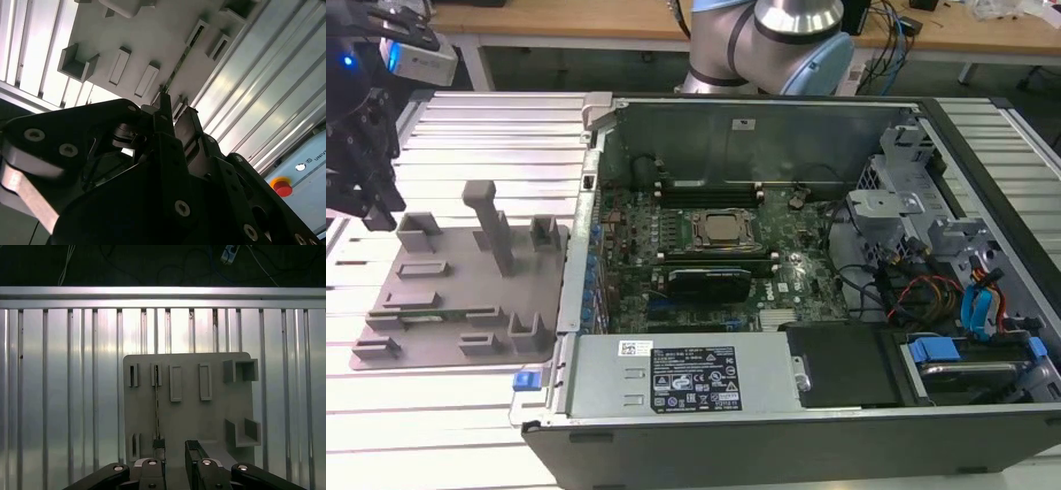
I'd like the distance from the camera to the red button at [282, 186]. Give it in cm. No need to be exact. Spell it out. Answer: Thirty-six centimetres.
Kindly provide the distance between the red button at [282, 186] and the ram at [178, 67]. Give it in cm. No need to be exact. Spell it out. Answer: Twenty-eight centimetres.
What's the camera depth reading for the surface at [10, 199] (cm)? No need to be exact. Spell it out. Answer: Eight centimetres.
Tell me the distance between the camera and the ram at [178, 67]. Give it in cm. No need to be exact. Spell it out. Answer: Thirty centimetres.
